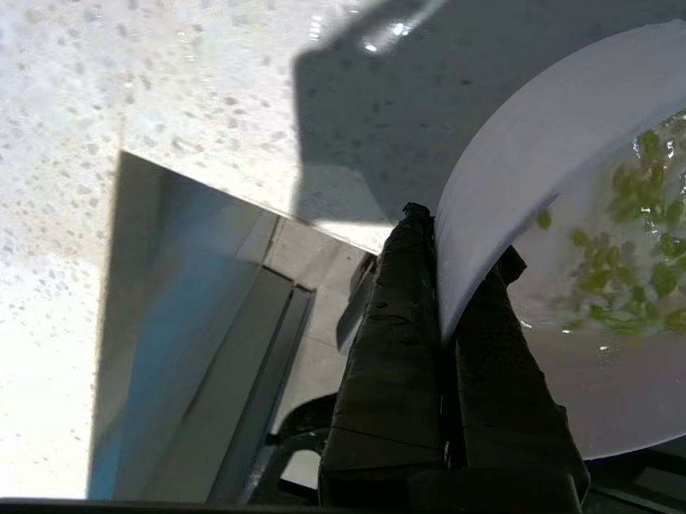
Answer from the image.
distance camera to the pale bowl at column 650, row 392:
15 centimeters.
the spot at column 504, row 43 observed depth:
13 centimeters.
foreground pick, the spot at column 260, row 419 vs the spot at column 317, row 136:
The spot at column 317, row 136.
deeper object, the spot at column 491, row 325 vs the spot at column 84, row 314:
The spot at column 84, row 314.
